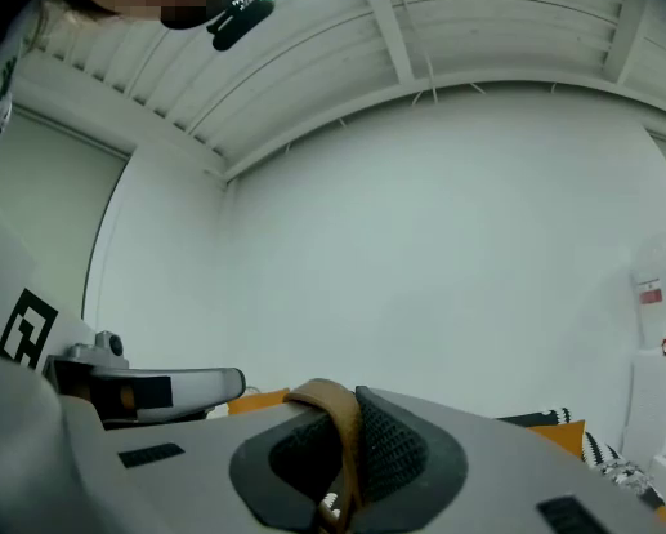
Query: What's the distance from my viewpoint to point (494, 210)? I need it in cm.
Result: Roughly 84.5 centimetres
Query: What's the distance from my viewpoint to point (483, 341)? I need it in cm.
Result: Roughly 71.2 centimetres
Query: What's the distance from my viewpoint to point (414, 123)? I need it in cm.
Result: Roughly 125.4 centimetres
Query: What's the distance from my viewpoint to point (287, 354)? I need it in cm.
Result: Roughly 121.6 centimetres
